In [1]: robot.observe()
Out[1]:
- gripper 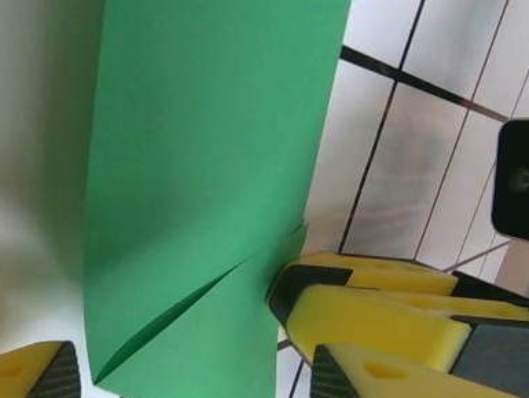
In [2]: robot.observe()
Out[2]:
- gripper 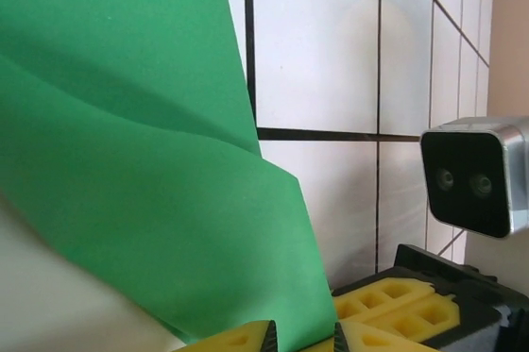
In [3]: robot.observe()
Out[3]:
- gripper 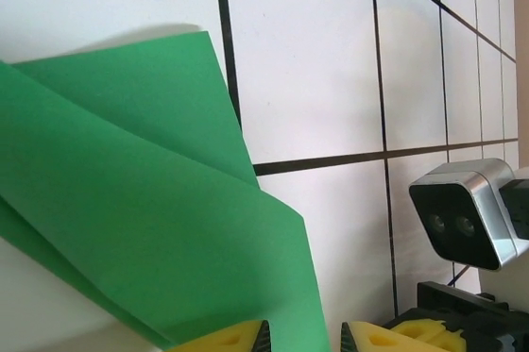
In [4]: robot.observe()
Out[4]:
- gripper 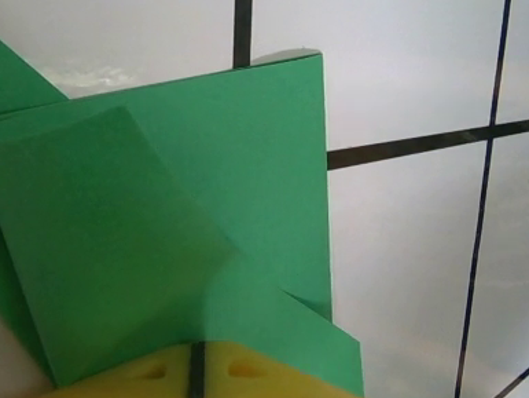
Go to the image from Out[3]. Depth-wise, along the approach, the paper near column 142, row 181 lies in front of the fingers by 0.8 cm.
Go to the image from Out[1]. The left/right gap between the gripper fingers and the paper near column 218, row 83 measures 0.5 cm right.
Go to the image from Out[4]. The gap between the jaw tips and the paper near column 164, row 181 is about 3.4 cm.
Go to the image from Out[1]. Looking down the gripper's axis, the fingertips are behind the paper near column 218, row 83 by 4.0 cm.
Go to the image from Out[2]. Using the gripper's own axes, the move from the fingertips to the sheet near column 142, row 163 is 3.5 cm left, 4.5 cm up and 0.5 cm forward.
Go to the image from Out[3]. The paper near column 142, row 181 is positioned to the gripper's left.
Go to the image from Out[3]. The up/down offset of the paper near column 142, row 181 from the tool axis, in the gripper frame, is 3.9 cm up.
